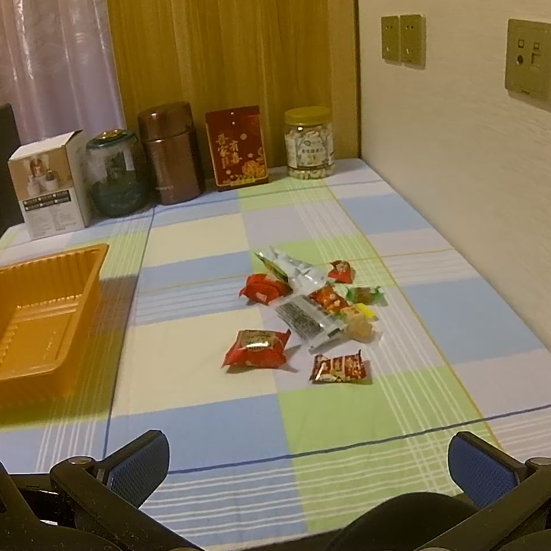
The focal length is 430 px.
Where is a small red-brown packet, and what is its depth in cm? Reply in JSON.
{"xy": [346, 368], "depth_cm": 41.5}
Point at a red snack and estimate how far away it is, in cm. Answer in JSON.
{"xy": [260, 288], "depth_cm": 51.7}
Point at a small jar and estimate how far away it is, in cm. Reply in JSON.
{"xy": [308, 127], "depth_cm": 78.1}
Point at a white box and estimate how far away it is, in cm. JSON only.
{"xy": [46, 169], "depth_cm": 66.7}
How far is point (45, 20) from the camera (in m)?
1.10
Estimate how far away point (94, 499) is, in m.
0.07
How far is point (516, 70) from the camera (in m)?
0.35
